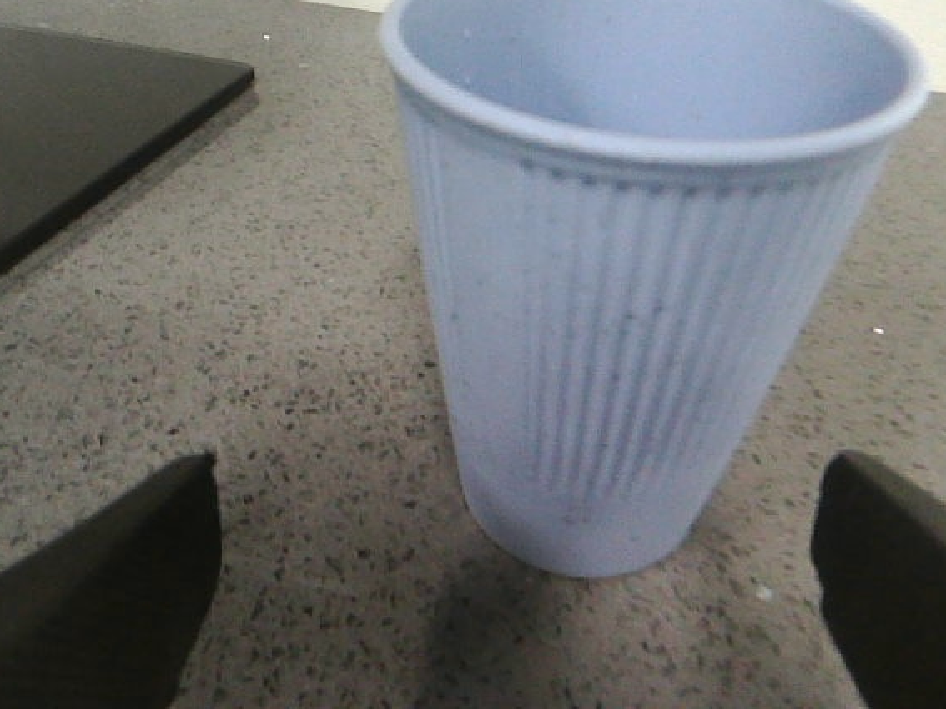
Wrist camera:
How much more forward travel do the fingers need to be level with the pale blue ribbed cup at (631, 117)? (Unit: centimetres)
Answer: 5.4 cm.
Which way should you move, and how far in each direction, so you point directly at the pale blue ribbed cup at (631, 117)? (Unit: centimetres)
Answer: Right by 1.8 cm, up by 4.8 cm.
